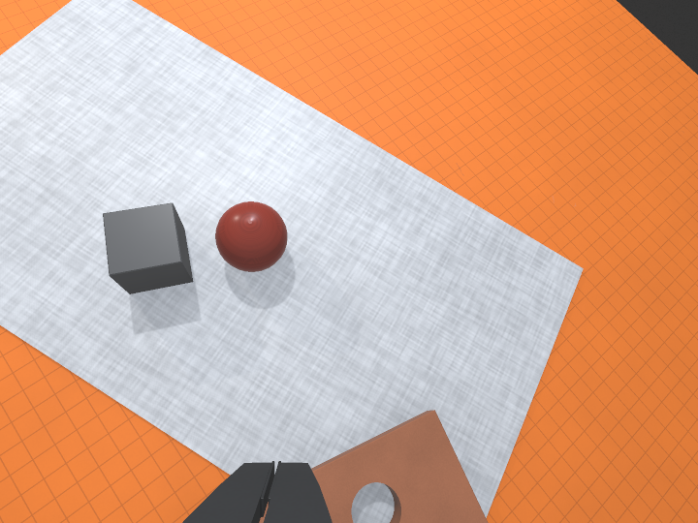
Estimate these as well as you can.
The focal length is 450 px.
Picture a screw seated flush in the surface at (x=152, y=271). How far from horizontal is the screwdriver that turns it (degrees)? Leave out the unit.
2
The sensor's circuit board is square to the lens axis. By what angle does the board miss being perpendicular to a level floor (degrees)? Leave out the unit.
68
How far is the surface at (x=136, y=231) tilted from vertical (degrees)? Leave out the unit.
90
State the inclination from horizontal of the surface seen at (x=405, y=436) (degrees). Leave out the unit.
0
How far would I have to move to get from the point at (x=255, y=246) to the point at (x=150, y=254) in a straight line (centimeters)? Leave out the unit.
5.6
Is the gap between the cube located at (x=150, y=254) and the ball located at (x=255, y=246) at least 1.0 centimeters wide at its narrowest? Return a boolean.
True
